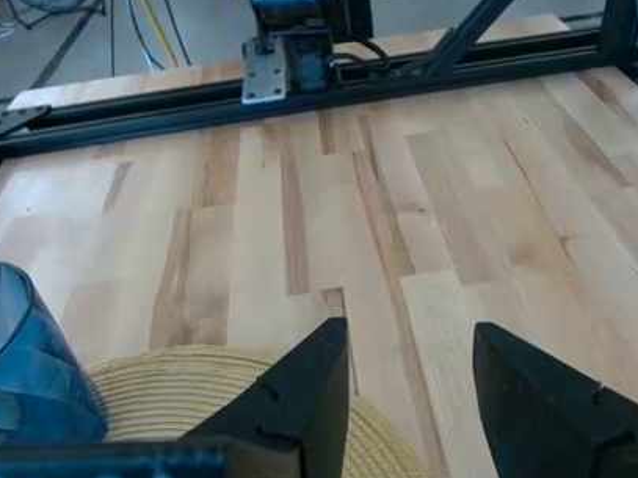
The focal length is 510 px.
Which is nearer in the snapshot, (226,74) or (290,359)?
(290,359)

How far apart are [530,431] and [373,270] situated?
1.064 feet

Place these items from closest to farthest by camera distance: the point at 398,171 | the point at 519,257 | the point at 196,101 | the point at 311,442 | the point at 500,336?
the point at 311,442 → the point at 500,336 → the point at 519,257 → the point at 398,171 → the point at 196,101

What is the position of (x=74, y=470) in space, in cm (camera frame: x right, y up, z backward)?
(-1.7, -1.6, -3.7)

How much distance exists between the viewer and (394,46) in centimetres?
68.4

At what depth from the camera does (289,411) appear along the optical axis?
66 millimetres

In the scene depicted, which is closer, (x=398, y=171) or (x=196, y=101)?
(x=398, y=171)

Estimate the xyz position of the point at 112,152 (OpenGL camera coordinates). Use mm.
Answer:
(-229, 96, -593)

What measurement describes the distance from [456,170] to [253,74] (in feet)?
0.96

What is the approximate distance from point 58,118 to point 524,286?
0.57 metres

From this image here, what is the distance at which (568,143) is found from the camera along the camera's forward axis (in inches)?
18.95

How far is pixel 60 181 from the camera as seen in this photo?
563mm

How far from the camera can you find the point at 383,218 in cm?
44.0

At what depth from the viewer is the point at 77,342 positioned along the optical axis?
0.39 meters

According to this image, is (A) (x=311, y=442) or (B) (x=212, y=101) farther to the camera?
(B) (x=212, y=101)

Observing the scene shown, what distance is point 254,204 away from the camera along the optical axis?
483 mm

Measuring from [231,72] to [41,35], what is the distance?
359.9 centimetres

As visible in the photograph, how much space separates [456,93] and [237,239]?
1.031ft

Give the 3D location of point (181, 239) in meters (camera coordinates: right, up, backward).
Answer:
(-0.120, 0.000, -0.462)

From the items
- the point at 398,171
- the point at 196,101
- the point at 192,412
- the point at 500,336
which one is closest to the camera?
the point at 500,336

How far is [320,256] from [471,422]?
18.1 cm

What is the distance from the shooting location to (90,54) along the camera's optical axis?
310.0 cm

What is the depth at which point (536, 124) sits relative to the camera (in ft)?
1.68
